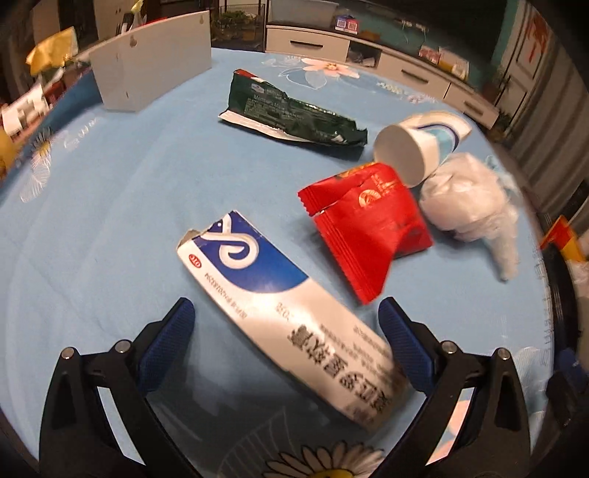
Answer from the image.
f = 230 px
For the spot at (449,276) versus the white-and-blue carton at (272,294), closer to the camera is the white-and-blue carton at (272,294).
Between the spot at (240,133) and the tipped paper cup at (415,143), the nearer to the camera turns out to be the tipped paper cup at (415,143).
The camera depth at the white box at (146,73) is twenty centimetres.
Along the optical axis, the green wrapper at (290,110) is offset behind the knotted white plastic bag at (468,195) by six centimetres.
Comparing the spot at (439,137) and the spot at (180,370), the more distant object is the spot at (439,137).
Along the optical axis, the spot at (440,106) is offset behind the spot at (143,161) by fifteen centimetres.
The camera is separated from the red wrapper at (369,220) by eleven centimetres.
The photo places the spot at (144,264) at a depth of twelve centimetres.
